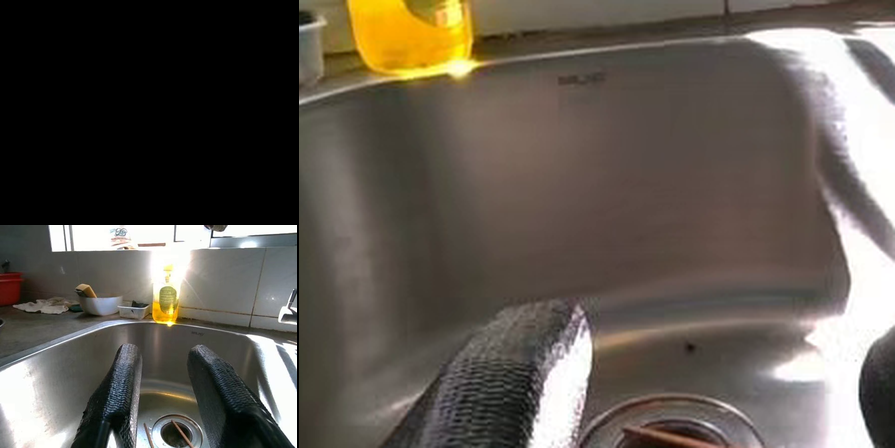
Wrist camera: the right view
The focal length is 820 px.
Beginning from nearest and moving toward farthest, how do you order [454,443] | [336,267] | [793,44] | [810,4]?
[454,443]
[336,267]
[793,44]
[810,4]

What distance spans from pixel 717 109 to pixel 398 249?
0.217m

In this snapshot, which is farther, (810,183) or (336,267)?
(810,183)

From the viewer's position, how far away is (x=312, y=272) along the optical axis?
0.440 m

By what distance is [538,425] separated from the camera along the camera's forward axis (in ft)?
0.238

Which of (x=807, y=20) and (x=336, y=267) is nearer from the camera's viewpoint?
(x=336, y=267)

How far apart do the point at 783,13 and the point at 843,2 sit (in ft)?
0.158

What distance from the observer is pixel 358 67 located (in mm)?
510

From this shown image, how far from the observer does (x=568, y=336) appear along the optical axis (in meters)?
0.091

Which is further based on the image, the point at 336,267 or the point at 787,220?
the point at 787,220

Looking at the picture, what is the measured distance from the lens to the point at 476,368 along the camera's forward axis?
77 millimetres

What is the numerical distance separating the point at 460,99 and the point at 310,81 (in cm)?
8.3

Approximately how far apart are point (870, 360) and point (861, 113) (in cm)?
43.2

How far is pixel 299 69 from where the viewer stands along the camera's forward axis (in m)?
0.474

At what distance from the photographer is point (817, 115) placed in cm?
51.8

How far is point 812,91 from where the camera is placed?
1.692ft

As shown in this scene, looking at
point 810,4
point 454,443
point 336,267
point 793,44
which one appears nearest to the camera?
point 454,443

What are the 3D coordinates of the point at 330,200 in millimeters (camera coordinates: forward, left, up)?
(456, 142, 12)

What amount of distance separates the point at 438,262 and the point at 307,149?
0.105 meters

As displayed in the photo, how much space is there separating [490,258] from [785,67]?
0.224 m

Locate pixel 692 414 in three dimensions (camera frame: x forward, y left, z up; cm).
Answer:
(49.6, -6.0, -11.8)

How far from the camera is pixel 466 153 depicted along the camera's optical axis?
0.510 m

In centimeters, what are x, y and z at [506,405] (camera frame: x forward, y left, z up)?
(7.1, 0.8, -1.6)
